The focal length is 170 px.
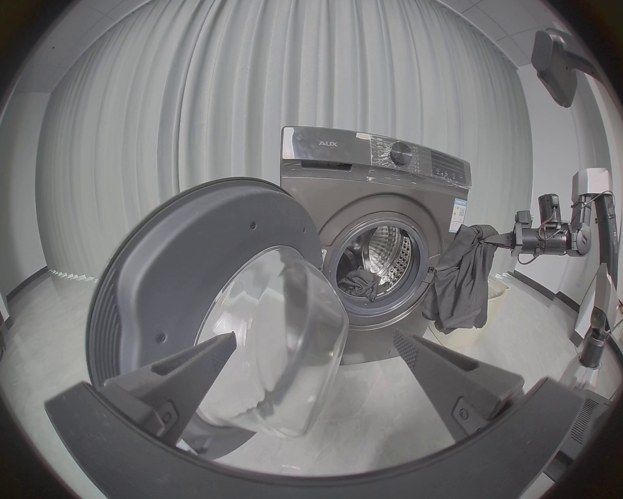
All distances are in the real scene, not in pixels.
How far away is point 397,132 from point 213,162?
1.08 meters

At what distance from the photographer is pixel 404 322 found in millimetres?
566

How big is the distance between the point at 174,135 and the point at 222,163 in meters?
0.35

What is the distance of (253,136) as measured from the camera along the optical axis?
0.78 m

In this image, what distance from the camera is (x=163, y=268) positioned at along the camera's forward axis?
92 mm

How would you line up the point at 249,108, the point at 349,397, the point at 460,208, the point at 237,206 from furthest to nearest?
the point at 249,108 → the point at 349,397 → the point at 460,208 → the point at 237,206

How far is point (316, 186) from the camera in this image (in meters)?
0.39

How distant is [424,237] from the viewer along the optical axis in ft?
1.51

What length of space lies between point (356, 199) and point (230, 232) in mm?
338

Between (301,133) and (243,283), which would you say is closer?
(243,283)

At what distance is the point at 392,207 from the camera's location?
42.6 cm

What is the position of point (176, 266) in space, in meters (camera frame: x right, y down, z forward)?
(-0.097, 0.013, 0.101)

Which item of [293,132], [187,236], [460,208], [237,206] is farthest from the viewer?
[460,208]

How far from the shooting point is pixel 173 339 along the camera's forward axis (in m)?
0.10

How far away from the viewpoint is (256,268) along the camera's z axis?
0.18m

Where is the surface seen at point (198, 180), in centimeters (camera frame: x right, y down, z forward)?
(-64.3, -39.0, 80.6)

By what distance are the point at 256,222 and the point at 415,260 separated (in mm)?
531

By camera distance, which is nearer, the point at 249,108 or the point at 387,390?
the point at 387,390

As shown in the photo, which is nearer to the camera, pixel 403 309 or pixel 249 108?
pixel 403 309

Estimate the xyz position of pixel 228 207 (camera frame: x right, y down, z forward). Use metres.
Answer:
(-0.073, -0.037, 0.138)

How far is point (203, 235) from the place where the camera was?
0.391 ft

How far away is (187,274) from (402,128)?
1.22 metres

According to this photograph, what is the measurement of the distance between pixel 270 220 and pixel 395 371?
80.3cm
